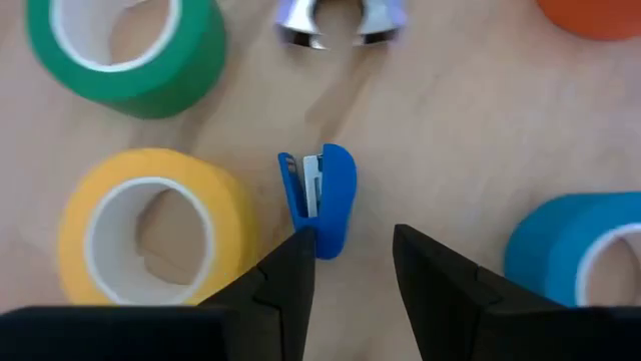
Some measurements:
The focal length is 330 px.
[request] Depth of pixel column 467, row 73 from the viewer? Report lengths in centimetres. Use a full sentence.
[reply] Pixel column 467, row 73 has a depth from the camera of 12.8 centimetres.
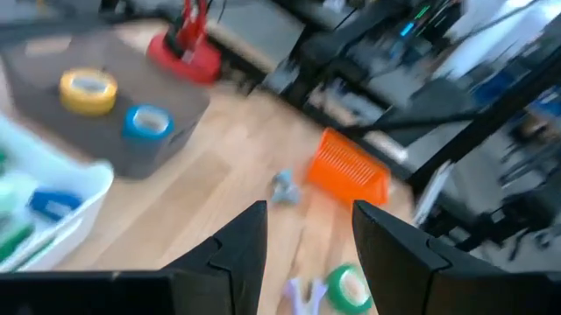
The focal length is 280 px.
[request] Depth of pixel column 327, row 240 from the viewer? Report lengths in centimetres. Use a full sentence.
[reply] Pixel column 327, row 240 has a depth from the camera of 43.0 centimetres.
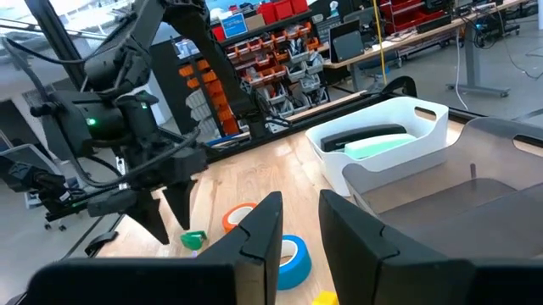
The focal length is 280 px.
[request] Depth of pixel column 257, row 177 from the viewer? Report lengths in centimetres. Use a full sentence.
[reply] Pixel column 257, row 177 has a depth from the camera of 58.6 centimetres.
